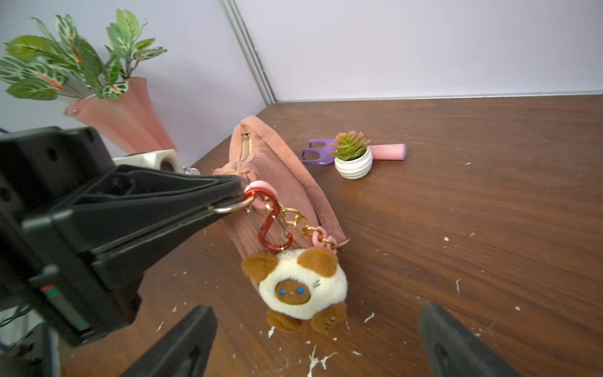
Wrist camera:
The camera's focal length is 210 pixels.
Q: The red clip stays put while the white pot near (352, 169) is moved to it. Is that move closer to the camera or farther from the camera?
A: Closer.
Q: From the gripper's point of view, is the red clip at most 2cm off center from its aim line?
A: No.
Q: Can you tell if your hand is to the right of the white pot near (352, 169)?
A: No.
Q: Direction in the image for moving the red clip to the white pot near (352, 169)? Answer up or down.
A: Up.
